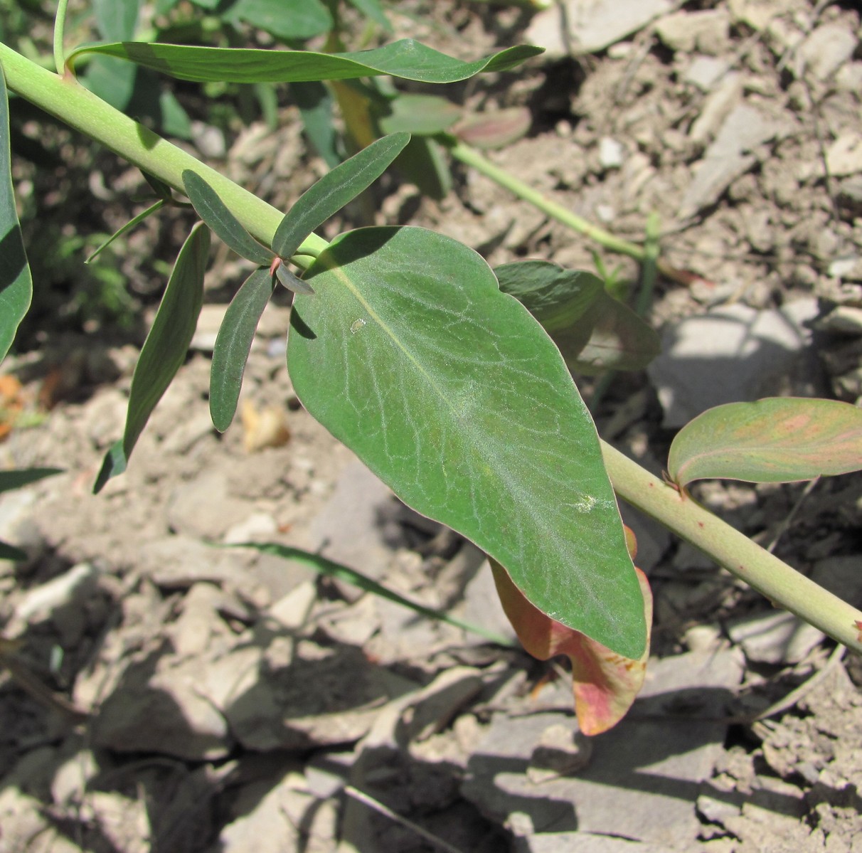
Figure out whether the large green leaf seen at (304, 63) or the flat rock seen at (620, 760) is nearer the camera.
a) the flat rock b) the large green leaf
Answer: b
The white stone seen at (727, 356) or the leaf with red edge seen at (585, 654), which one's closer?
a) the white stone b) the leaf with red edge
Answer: b
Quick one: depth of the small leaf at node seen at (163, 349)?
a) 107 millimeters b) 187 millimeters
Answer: b
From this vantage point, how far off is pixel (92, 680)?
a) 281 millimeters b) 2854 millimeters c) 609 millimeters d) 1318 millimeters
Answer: a
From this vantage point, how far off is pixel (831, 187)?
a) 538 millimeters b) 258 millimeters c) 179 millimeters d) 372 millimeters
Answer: b
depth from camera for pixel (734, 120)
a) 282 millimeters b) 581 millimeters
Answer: a
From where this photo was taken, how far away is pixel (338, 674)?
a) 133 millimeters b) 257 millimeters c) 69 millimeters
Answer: b
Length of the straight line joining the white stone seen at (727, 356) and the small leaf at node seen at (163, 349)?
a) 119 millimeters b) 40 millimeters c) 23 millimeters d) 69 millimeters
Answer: a
